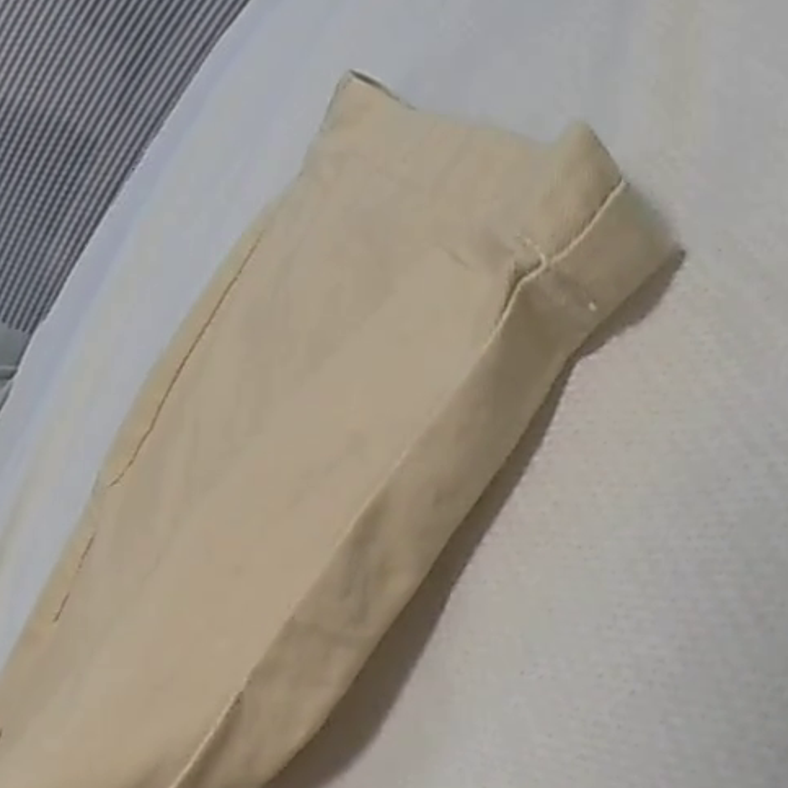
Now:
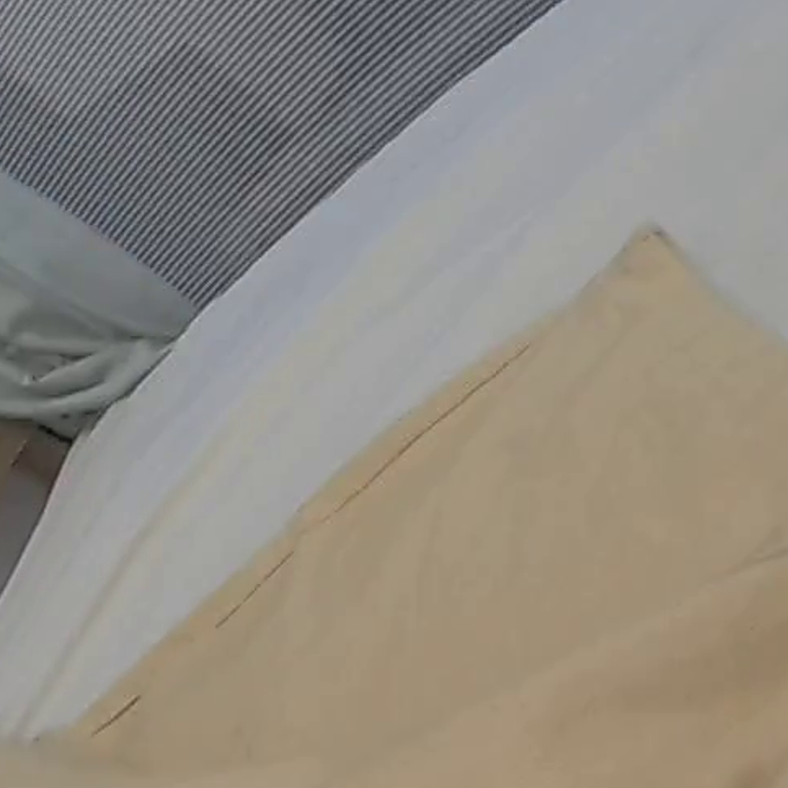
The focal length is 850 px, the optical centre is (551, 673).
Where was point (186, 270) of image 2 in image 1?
[12, 300]
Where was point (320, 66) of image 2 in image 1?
[92, 64]
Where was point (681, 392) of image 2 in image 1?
[379, 210]
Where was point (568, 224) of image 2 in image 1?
[297, 114]
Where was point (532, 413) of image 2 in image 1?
[266, 294]
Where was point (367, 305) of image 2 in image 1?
[150, 267]
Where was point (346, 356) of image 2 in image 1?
[135, 320]
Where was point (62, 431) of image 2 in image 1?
out of view
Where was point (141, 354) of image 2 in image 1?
out of view
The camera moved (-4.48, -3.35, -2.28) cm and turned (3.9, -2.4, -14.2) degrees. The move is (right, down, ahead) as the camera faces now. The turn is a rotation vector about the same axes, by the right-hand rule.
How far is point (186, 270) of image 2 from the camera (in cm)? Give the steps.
Same point in image 1: (12, 300)
Lens distortion: too large to triangulate
Depth by eye: about 122.0 cm
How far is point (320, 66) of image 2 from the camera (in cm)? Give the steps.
Same point in image 1: (92, 64)
Lens distortion: too large to triangulate
Depth by eye: about 101.5 cm
